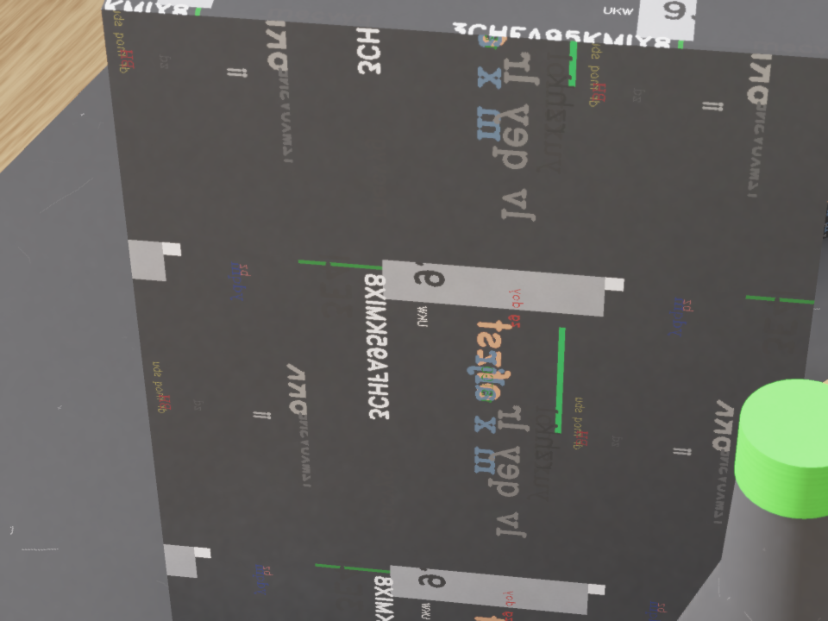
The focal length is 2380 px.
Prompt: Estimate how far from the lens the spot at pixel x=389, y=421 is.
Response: Depth: 0.719 m.

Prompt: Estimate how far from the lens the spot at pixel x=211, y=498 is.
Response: Depth: 0.752 m.

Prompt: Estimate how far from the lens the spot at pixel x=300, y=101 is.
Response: Depth: 0.644 m.

